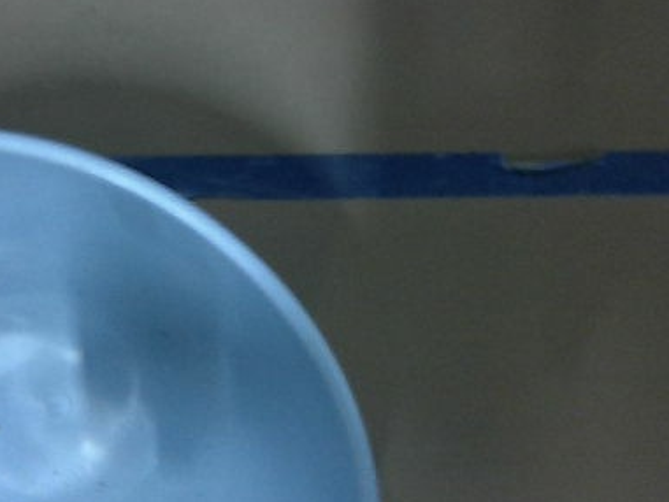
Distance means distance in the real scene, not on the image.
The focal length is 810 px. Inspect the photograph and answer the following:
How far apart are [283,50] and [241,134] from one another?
0.066 feet

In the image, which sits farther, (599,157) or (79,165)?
(599,157)

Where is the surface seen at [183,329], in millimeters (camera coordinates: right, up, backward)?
(-33, -17, -174)

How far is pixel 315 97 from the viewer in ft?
0.577

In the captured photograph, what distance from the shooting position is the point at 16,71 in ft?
0.557

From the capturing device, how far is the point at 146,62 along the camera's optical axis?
17.1cm

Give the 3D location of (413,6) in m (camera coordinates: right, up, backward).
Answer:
(0.017, 0.052, -0.174)

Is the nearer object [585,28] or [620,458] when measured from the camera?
[585,28]

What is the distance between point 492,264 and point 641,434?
2.21 inches

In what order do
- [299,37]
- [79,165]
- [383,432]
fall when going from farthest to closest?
[383,432], [299,37], [79,165]

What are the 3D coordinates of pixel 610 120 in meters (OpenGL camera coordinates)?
(0.060, 0.029, -0.183)

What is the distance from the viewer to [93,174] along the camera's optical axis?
0.464ft

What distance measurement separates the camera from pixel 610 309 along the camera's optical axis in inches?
7.56

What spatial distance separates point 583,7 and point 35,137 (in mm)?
121

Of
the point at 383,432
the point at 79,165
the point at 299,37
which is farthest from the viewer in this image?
the point at 383,432

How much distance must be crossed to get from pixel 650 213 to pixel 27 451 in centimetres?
15.1

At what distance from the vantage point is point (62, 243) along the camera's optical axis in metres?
0.165

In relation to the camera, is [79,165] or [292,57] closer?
[79,165]

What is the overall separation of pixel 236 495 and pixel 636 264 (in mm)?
104

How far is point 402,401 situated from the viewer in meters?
0.192

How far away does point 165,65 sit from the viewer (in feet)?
0.564

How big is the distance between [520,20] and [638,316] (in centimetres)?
7.3

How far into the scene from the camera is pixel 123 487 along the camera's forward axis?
0.607 ft
